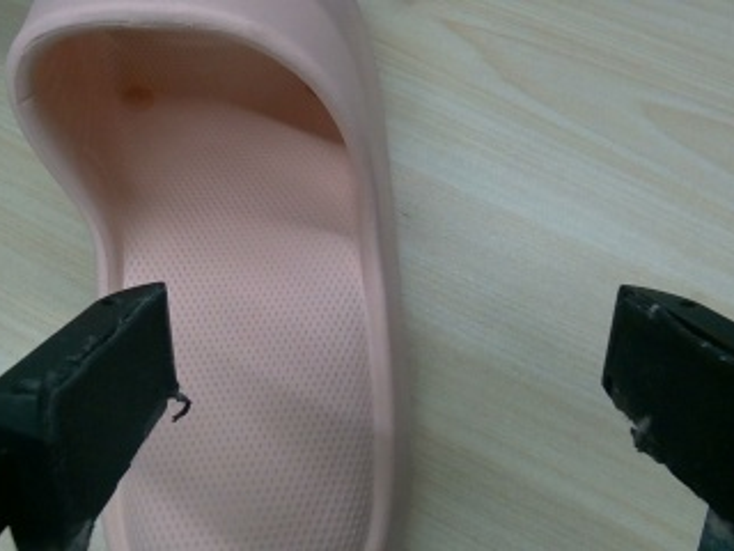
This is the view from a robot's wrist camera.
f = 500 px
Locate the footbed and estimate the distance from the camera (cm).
(253, 370), 14.7 cm
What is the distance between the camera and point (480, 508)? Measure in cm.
15.4
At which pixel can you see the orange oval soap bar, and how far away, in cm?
orange oval soap bar not visible
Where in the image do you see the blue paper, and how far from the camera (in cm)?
not in the image
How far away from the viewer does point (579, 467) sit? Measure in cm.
15.9
